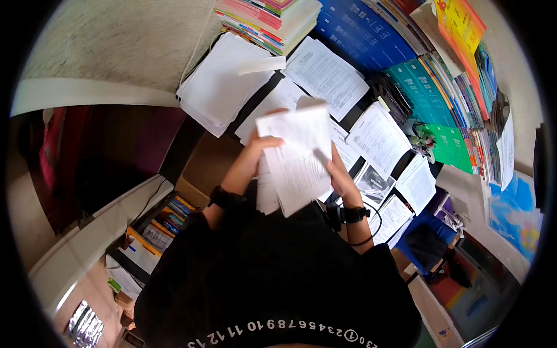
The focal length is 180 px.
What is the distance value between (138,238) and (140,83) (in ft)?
2.85

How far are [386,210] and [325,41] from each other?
839 millimetres

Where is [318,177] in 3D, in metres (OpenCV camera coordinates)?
(0.097, 0.021, 0.399)

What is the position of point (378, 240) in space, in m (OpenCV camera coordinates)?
(0.573, 0.403, 0.821)

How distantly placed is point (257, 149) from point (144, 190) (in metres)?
1.31

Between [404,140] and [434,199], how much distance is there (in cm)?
101.6

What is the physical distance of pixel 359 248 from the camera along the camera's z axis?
36.6 centimetres

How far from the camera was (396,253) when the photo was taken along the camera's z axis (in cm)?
167.8

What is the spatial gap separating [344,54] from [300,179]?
59.0 cm

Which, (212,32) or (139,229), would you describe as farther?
(139,229)

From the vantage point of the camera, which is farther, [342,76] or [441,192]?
[441,192]

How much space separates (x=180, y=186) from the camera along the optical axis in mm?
1464

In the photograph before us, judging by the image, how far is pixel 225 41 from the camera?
1.687ft

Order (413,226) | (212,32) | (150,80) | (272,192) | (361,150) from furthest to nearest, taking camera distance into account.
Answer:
(413,226) → (361,150) → (212,32) → (150,80) → (272,192)

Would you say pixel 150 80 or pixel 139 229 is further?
pixel 139 229

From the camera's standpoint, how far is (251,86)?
1.938 ft

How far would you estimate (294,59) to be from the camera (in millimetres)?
590

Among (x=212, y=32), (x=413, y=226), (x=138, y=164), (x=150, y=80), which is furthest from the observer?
(x=138, y=164)

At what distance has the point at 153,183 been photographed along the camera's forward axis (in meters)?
1.26

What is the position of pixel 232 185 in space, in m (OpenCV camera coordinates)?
(-0.089, 0.035, 0.355)

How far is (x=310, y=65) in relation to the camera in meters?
0.60

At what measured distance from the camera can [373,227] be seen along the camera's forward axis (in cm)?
78.9

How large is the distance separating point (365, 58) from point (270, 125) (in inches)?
21.00
